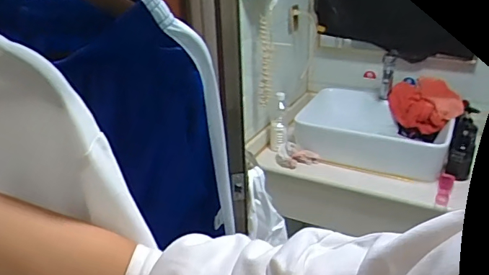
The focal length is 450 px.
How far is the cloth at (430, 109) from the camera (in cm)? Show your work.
Edges: (389, 105), (464, 105)
Physical span ≈ 28.3 cm
Span in the image = 464 − 389 = 75 px
Distance from the camera = focal length × physical span / span in the image = 450 × 28.3 / 75 = 169.8 cm
